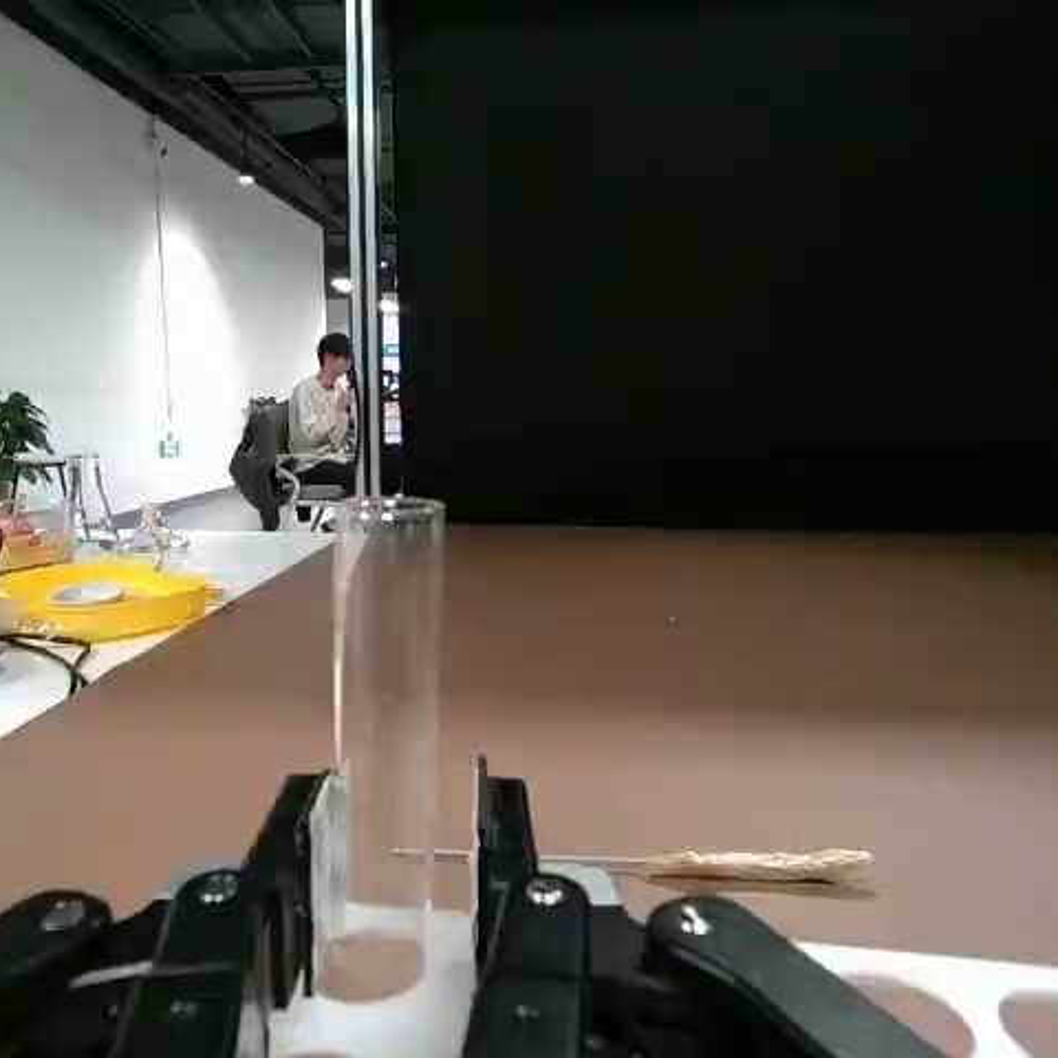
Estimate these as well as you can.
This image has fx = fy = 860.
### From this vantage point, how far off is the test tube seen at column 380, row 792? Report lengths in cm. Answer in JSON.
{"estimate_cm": 13.9}

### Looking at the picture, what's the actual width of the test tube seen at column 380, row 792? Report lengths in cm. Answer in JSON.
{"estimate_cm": 1.6}

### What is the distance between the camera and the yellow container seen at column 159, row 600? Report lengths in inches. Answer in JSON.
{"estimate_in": 29.7}

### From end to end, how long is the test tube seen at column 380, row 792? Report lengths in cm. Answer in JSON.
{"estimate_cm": 8.5}

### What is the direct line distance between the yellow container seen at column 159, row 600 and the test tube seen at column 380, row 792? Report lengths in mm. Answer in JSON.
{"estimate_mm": 663}

